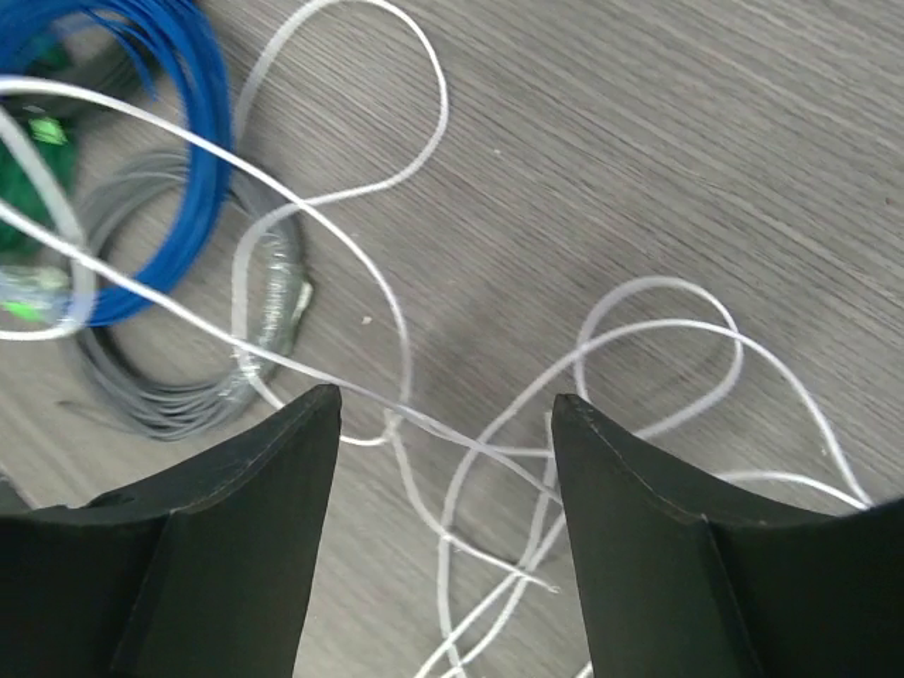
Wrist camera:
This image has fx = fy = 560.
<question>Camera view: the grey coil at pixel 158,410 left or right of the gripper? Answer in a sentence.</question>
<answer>In this image, the grey coil at pixel 158,410 sits on the gripper's left.</answer>
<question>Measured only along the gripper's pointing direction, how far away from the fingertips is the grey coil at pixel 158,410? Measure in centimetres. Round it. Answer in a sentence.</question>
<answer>For the fingertips to be even with the grey coil at pixel 158,410, the arm must advance 4 centimetres.</answer>
